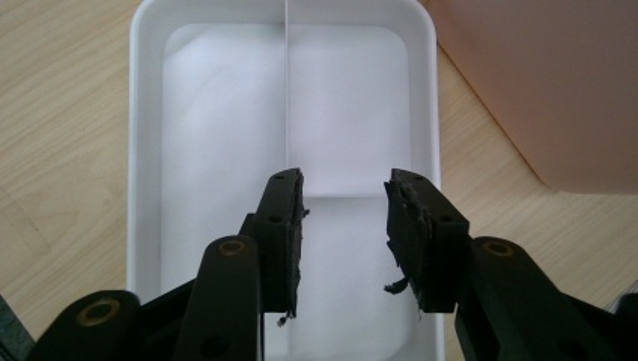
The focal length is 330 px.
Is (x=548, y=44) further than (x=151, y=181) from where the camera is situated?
No

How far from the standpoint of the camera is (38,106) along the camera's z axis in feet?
0.61

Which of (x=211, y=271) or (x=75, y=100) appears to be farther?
(x=75, y=100)

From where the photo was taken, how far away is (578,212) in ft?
0.66

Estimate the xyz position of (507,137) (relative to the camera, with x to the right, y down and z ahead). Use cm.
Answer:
(11.7, -2.6, 19.9)

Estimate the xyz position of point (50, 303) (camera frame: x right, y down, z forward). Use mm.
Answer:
(-148, 68, 179)

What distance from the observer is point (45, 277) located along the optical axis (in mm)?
179

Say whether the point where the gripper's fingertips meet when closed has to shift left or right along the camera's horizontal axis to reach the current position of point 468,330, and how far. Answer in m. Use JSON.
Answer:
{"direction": "right", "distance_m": 0.022}

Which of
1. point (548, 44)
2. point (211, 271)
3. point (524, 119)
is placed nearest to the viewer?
point (211, 271)

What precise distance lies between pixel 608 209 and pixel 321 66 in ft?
0.65

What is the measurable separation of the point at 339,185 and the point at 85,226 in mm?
146

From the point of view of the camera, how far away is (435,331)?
17.2cm

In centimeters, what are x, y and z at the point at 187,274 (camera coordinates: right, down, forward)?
(-7.4, 5.4, 18.4)

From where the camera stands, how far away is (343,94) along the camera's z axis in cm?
19.5

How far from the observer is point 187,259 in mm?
185

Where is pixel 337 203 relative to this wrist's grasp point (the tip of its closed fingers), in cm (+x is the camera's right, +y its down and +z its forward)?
(0.1, 0.7, 7.9)

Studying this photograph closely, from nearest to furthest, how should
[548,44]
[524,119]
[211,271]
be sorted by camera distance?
[211,271]
[548,44]
[524,119]

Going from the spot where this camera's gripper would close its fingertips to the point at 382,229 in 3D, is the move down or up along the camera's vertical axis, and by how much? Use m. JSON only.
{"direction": "down", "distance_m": 0.023}

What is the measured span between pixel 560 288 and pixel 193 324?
22.6cm

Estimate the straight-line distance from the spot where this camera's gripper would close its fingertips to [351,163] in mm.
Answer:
83

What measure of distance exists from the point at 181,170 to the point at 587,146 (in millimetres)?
208

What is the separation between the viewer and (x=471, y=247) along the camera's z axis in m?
0.07

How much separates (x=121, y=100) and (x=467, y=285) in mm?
199

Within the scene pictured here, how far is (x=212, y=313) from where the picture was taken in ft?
0.18

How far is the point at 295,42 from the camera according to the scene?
195mm

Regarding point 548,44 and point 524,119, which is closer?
point 548,44

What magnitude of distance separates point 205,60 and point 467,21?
14.5 centimetres
